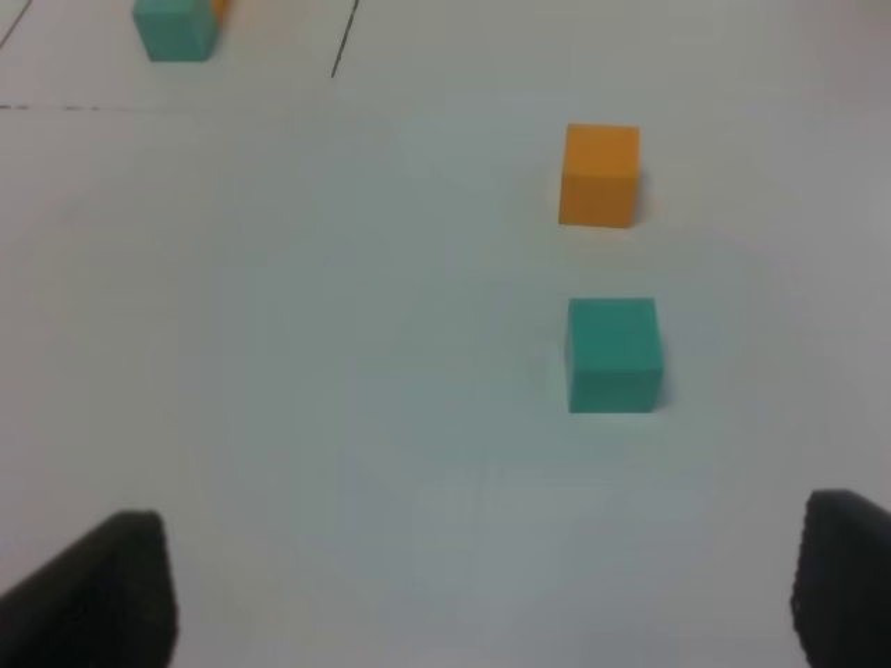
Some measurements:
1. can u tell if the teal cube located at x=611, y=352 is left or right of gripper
Right.
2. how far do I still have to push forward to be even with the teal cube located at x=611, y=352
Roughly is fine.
Approx. 10 inches.
